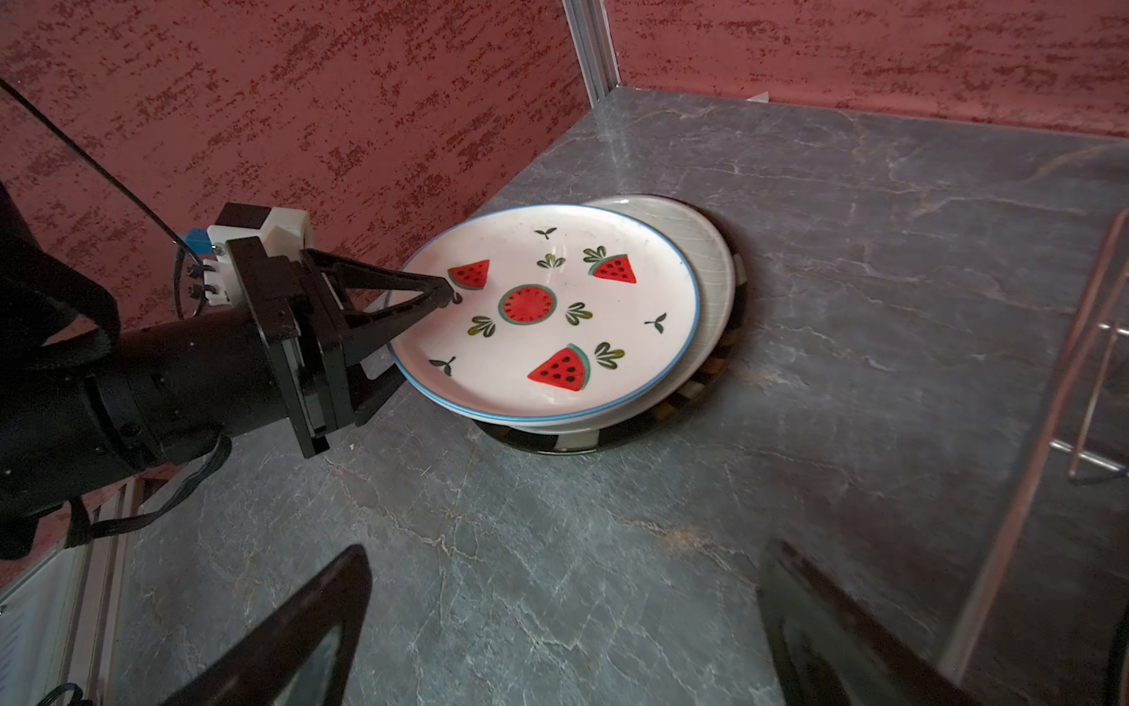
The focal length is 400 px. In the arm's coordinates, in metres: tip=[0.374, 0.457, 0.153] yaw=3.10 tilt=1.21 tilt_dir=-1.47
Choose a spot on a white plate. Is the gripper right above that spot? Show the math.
White plate: pixel (664, 214)
Going straight down, the gripper lands at: (658, 639)
Gap right in the picture ≈ 0.057 m
Gap up in the picture ≈ 0.242 m
Picture right, in the arm's axes = (cos(yaw), sin(yaw)) = (cos(3.10), sin(3.10)) = (-0.999, 0.042)
Picture up, in the arm's axes = (-sin(yaw), cos(yaw)) = (-0.042, -0.999)
Move = gap right * picture right + gap up * picture up = 0.057 * (-0.999, 0.042) + 0.242 * (-0.042, -0.999) = (-0.067, -0.239) m
New position = tip + move = (0.374, 0.457) + (-0.067, -0.239) = (0.307, 0.218) m
Distance to move = sqrt((-0.067)^2 + (-0.239)^2) = 0.248 m
Lined up (within 0.02 m)? 0.248 >= 0.02, so no
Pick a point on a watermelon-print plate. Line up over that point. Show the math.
Watermelon-print plate: pixel (566, 327)
Going straight down, the gripper lands at: (658, 639)
Gap right in the picture ≈ -0.024 m
Gap up in the picture ≈ 0.158 m
Picture right, in the arm's axes = (cos(yaw), sin(yaw)) = (cos(3.10), sin(3.10)) = (-0.999, 0.042)
Picture up, in the arm's axes = (-sin(yaw), cos(yaw)) = (-0.042, -0.999)
Move = gap right * picture right + gap up * picture up = -0.024 * (-0.999, 0.042) + 0.158 * (-0.042, -0.999) = (0.017, -0.159) m
New position = tip + move = (0.374, 0.457) + (0.017, -0.159) = (0.391, 0.298) m
Distance to move = sqrt(0.017^2 + (-0.159)^2) = 0.160 m
Lined up before moving (within 0.02 m)? 0.160 >= 0.02, so no
